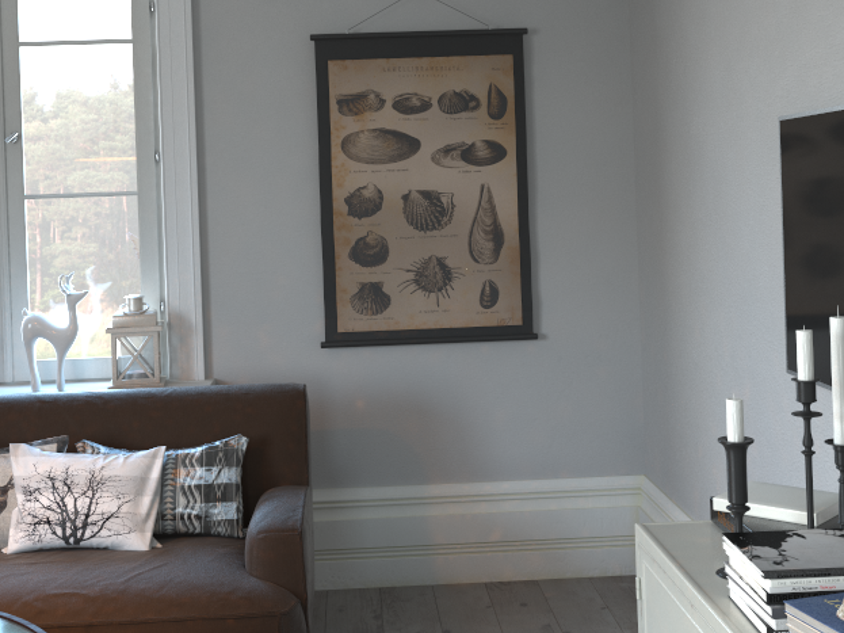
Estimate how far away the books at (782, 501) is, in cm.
225.7
